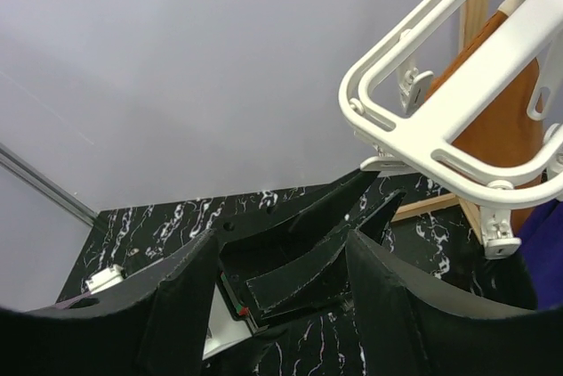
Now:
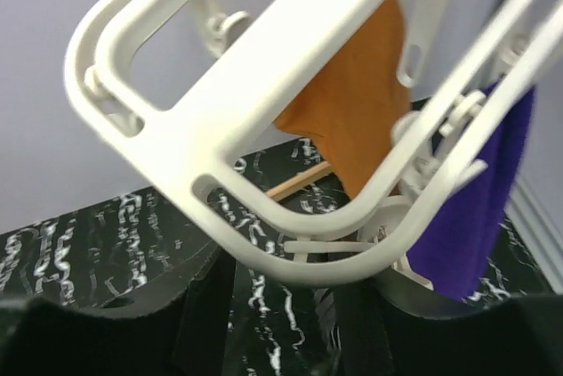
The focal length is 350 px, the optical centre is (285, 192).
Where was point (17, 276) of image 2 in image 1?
[177, 235]
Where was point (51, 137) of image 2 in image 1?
[233, 134]
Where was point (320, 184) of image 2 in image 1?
[436, 215]
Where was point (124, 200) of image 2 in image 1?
[265, 195]
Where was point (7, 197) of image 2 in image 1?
[188, 174]
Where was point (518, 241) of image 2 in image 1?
out of view
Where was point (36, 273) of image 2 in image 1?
[191, 236]
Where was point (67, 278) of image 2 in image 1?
hidden
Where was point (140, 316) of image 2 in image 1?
on the gripper
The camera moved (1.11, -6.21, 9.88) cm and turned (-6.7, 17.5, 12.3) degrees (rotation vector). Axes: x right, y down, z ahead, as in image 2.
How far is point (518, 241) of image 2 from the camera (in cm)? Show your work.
In image 1: out of view, so can't triangulate
Estimated depth: about 49.3 cm
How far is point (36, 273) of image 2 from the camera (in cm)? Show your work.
In image 1: (191, 236)
Lens distortion: small
With the camera's turn undone = (191, 236) rotated by (6.7, -17.5, -12.3) degrees = (74, 232)
Disparity in y = 232 - 273 = -41 px
Pixels from centre = 232 - 192 = 40 px
Depth = (focal length * move down - pixels from centre * move ahead) / disparity = (350 * (-6.21) - 40 * 9.88) / (-41) = (-2173.5 - 395.2) / (-41) = -2568.7 / (-41) = 62.7 cm
